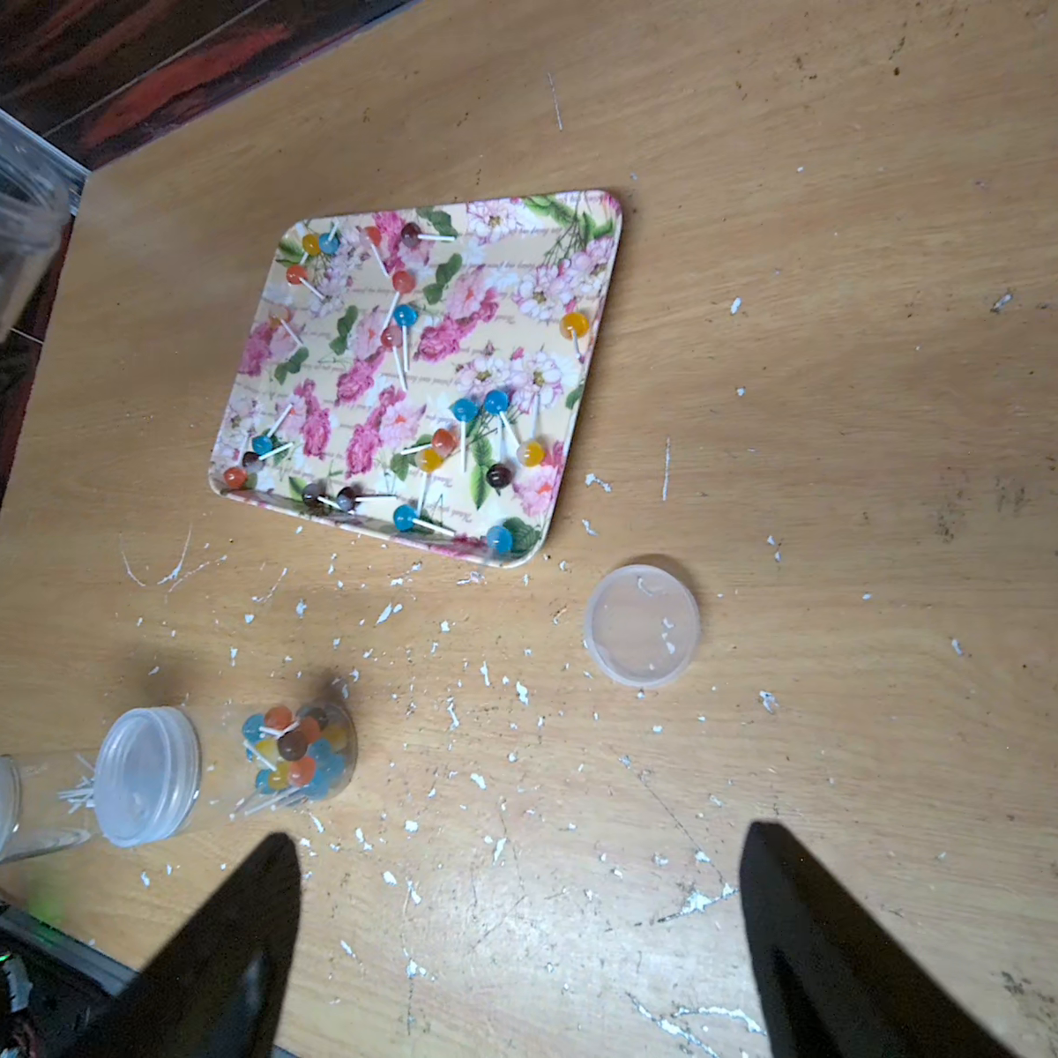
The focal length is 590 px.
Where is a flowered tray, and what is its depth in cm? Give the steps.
Location: (502, 266)
Opposite edges: (370, 534), (453, 203)
Apparent size = √((453 − 370)² + (534 − 203)²) = 341 px
Actual size ≈ 21.5 cm
Distance = focal length × actual size ÷ apparent size = 590 × 21.5 ÷ 341 = 37.2 cm
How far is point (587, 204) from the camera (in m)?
0.351
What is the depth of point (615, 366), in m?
0.331
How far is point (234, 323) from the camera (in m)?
0.510
